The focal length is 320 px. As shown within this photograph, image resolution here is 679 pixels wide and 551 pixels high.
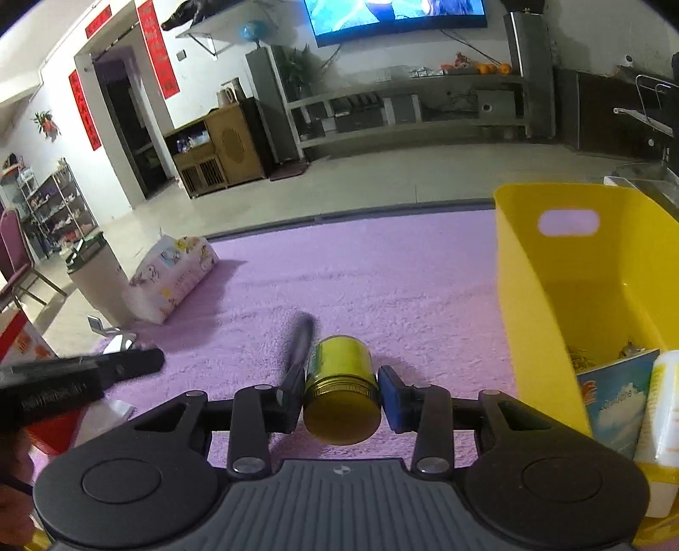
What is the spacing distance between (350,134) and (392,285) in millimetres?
1996

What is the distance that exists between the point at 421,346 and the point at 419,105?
206.5cm

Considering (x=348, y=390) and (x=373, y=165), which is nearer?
(x=348, y=390)

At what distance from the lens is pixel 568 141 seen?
1.581 m

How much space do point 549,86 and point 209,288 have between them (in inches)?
93.39

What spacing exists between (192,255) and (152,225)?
2341 mm

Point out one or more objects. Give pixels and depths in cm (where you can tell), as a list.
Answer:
- white bottle (662, 424)
- blue booklet (615, 403)
- gold lid (342, 388): 10.7 cm
- yellow bin (531, 305): 17.7 cm

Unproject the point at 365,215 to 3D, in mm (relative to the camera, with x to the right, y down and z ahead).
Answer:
(35, -134, 510)

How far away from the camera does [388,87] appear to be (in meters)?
1.786

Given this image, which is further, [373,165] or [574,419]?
[373,165]

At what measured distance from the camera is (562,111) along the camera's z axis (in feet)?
4.913

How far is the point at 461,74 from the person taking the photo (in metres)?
1.639

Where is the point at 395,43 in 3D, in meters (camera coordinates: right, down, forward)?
(0.358, -1.771, 1.653)

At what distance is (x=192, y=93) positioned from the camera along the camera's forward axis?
6.855 feet

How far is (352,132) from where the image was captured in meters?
2.008

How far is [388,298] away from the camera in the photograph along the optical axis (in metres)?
0.348

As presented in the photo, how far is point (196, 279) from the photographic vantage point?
0.466m

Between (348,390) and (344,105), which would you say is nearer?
(348,390)
